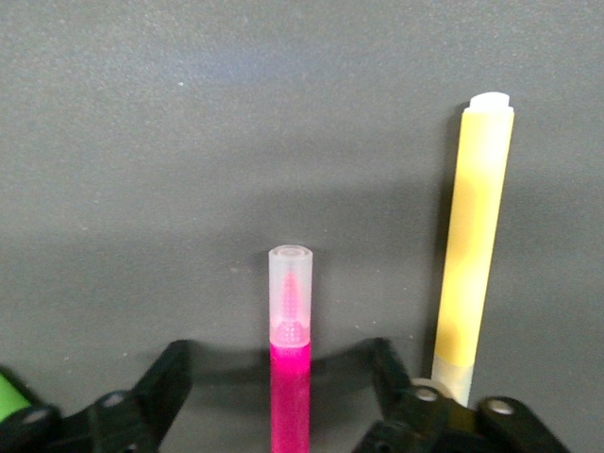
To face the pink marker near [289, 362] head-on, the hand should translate 0.5 cm right and 1.5 cm up.
